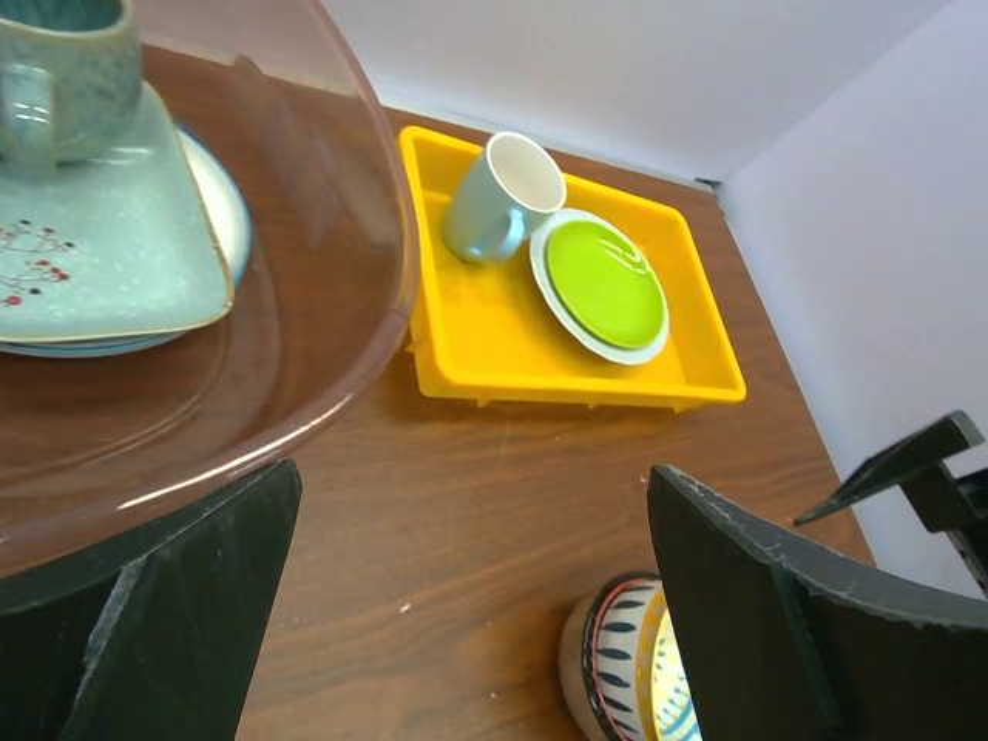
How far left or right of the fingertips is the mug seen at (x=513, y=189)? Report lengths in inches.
0.8 inches right or so.
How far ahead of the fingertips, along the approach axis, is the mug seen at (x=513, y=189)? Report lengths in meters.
Around 0.394 meters forward.
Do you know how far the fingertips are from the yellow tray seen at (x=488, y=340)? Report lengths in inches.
16.0 inches in a straight line.
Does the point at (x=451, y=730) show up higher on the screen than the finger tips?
No.
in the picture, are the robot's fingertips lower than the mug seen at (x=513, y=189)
Yes.
